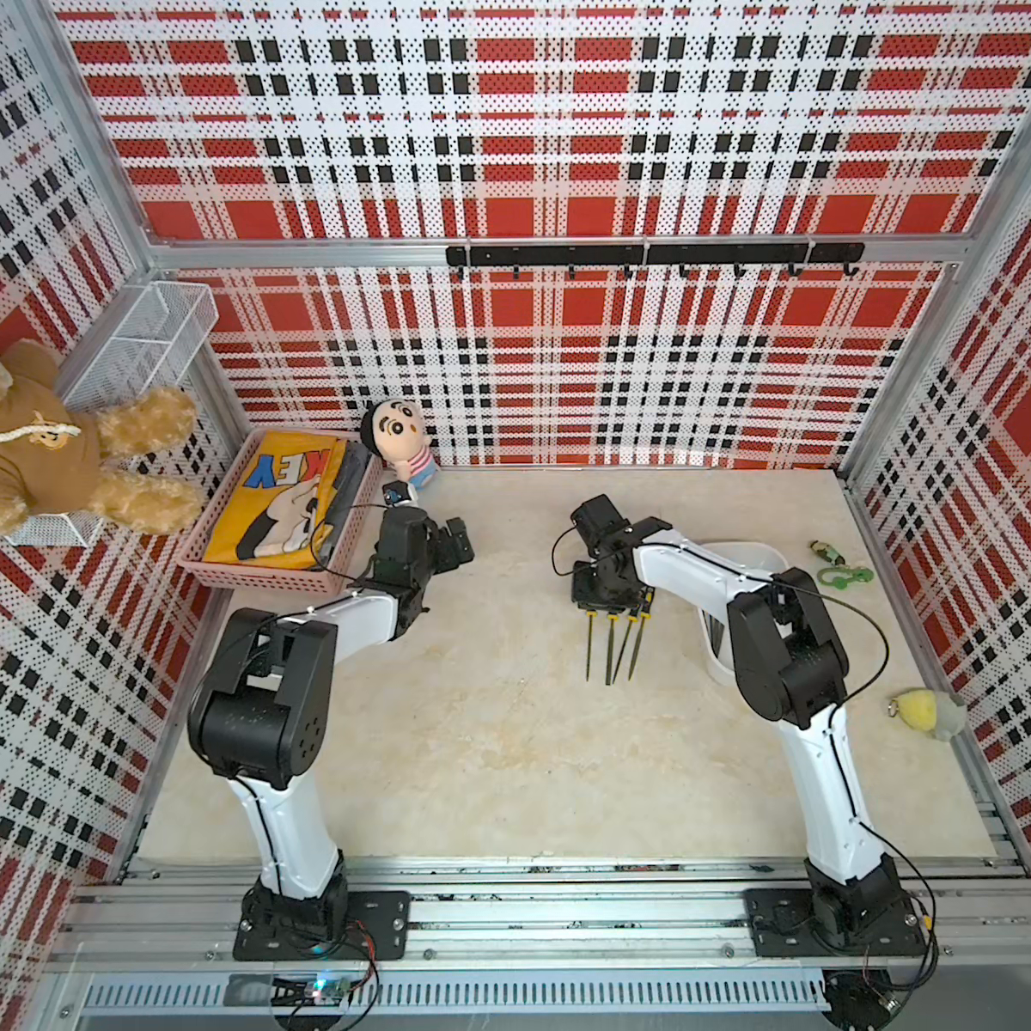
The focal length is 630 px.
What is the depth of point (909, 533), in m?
1.111
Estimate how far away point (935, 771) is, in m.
0.879
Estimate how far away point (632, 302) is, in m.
1.015
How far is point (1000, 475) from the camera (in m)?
0.898
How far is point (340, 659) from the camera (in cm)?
61.5
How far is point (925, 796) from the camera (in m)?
0.859
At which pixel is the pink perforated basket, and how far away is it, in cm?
(282, 578), 102.1 cm
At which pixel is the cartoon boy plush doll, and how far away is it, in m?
(393, 427), 1.106 m
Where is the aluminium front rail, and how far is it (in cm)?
(586, 905), 77.5 cm
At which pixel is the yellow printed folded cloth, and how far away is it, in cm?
(278, 509), 108.7 cm
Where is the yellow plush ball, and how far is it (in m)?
(918, 706), 0.877 m
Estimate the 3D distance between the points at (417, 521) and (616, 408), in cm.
55.8
